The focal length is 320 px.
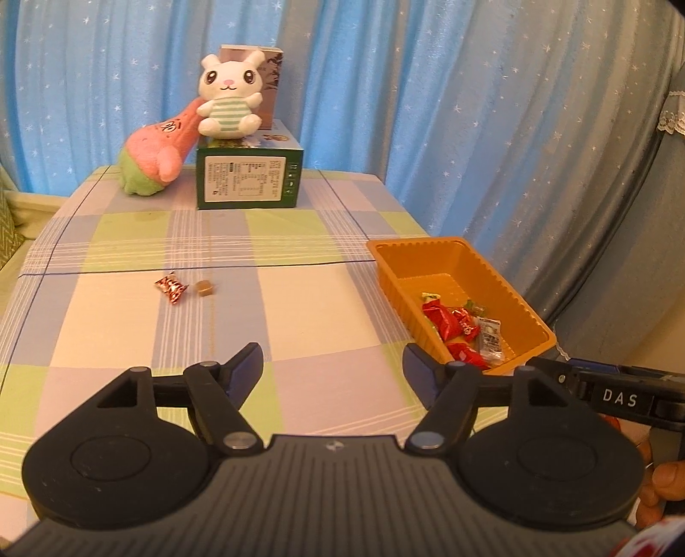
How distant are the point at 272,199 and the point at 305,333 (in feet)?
1.05

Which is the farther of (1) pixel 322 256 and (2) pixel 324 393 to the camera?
(1) pixel 322 256

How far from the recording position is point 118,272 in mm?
415

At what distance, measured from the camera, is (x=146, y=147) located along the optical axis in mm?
533

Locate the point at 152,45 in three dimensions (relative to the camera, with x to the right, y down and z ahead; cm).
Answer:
(-51.2, -63.7, 62.6)

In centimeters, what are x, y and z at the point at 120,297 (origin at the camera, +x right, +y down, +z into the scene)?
(-30.1, 3.6, 38.1)

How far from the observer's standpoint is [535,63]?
689mm

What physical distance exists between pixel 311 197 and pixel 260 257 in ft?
0.84

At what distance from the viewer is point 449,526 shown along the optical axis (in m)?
0.04

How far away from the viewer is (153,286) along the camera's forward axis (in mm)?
412

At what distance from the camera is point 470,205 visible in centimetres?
104.2

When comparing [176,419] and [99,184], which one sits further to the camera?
[99,184]

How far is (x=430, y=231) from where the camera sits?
3.439ft

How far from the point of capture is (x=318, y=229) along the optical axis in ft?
2.01

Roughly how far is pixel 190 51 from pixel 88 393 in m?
0.89

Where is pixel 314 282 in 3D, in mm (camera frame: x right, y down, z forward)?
(-29, 17, 493)

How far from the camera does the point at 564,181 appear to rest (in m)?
0.90

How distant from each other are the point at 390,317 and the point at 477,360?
0.14 meters

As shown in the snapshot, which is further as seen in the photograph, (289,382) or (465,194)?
(465,194)

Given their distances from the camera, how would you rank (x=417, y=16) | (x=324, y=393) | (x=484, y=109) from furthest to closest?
1. (x=484, y=109)
2. (x=417, y=16)
3. (x=324, y=393)

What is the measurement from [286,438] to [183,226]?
55.3 centimetres

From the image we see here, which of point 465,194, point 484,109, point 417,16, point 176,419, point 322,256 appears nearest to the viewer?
point 176,419

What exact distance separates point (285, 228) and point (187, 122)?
1.085ft
